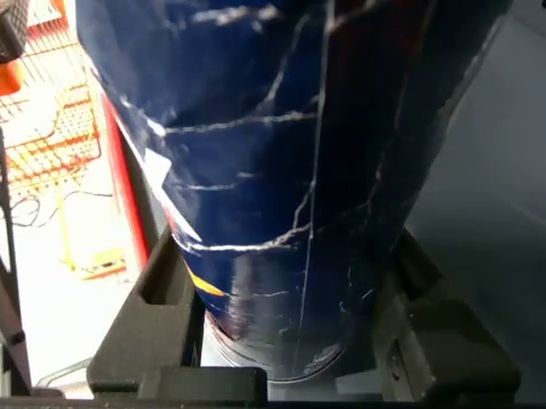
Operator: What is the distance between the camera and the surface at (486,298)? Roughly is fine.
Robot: About 7 in
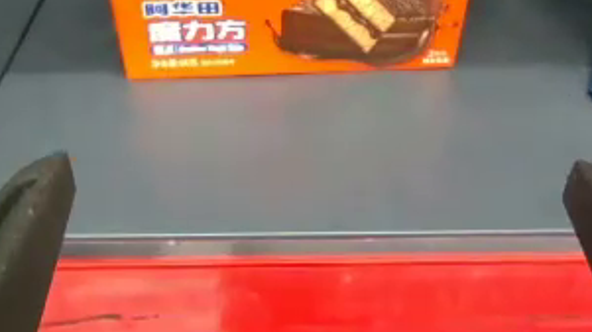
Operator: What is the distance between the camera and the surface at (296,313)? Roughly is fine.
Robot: About 10 in
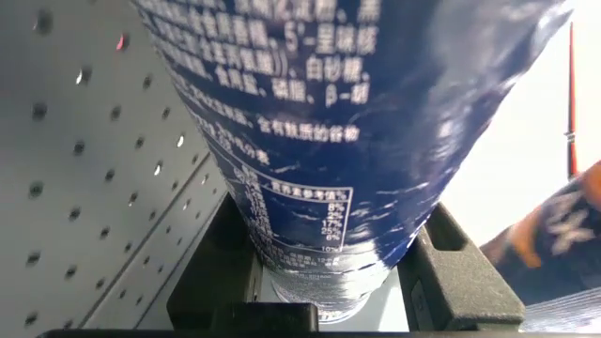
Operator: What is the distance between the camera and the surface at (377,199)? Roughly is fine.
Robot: About 2 in
